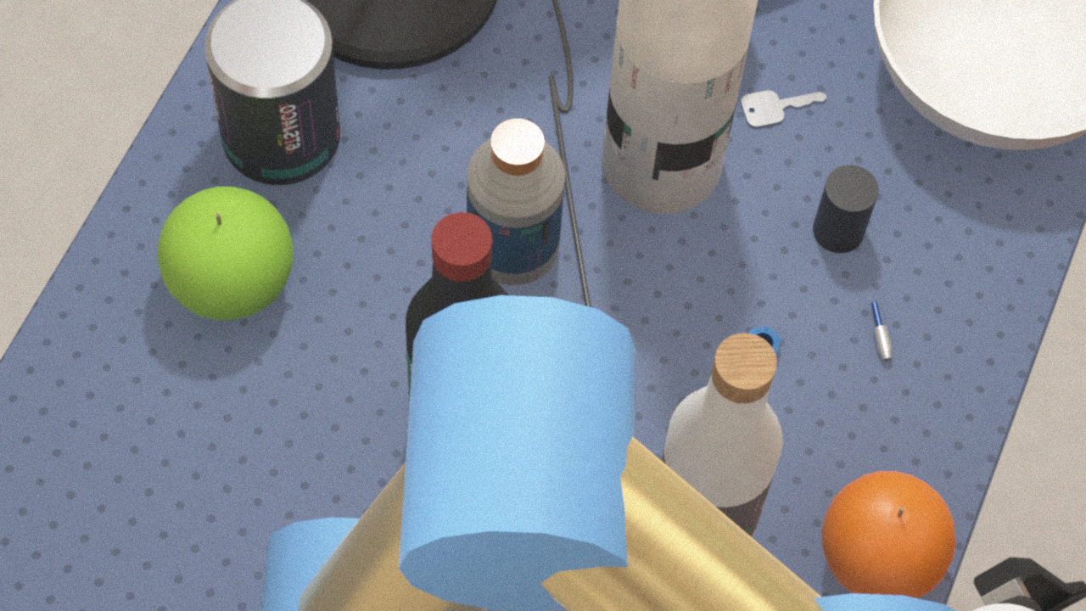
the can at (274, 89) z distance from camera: 127 cm
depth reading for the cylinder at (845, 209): 131 cm
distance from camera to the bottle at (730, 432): 110 cm
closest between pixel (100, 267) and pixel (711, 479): Pixel (711, 479)
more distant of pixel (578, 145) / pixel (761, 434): Pixel (578, 145)
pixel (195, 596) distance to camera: 124 cm
